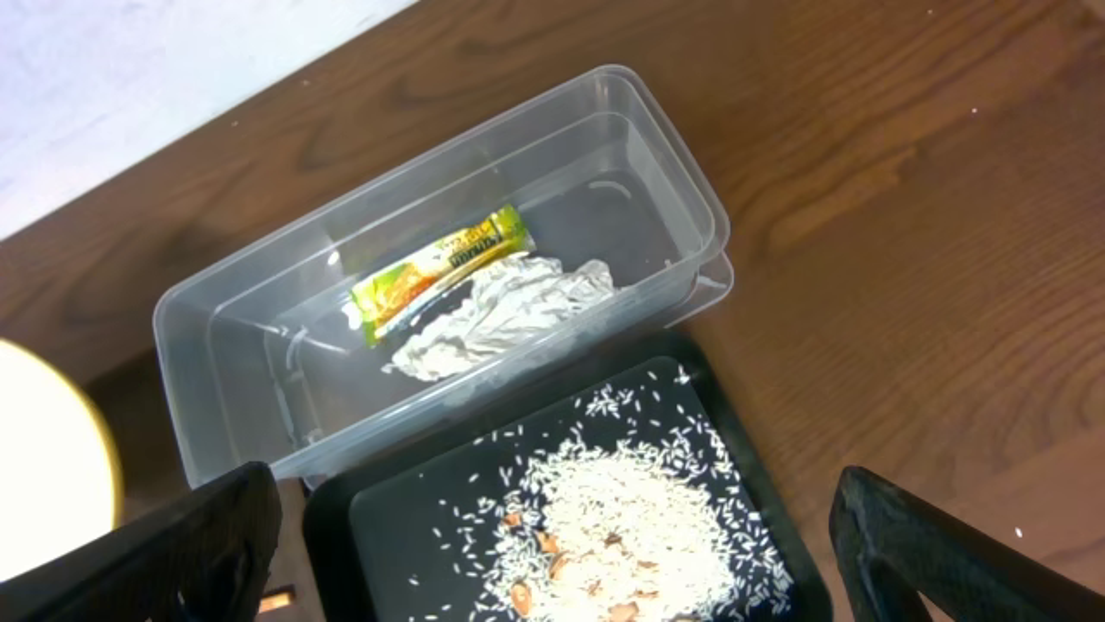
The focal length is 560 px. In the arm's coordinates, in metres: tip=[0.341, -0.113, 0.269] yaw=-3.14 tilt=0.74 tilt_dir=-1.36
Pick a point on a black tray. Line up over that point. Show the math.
Black tray: at (373, 517)
Spot straight below the gripper: (629, 489)
Error right in the picture: about -0.171 m
Error up in the picture: about -0.022 m
Picture right, in the arm's axes = (cos(yaw), sin(yaw)) = (cos(-3.14), sin(-3.14)) = (-1.000, -0.002)
Picture up, in the arm's axes = (-sin(yaw), cos(yaw)) = (0.002, -1.000)
Move = error right * picture right + error up * picture up = -0.171 * (-1.000, -0.002) + (-0.022) * (0.002, -1.000) = (0.171, 0.022) m
Target = tip + move = (0.341, -0.113) + (0.171, 0.022) = (0.512, -0.091) m
Distance to move = sqrt(0.171^2 + 0.022^2) = 0.172 m
Lined up before the move (within 0.02 m)? 0.172 >= 0.02, so no
